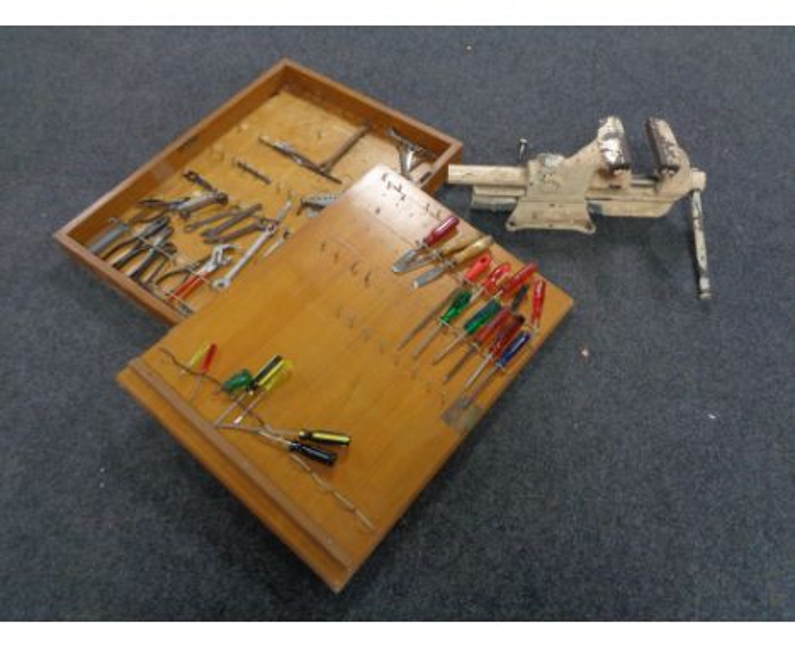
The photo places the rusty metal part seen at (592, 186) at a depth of 118 centimetres.
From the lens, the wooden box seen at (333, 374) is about 94 centimetres away.
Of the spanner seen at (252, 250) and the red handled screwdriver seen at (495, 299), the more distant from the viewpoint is the spanner.
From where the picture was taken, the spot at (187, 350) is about 94 centimetres away.
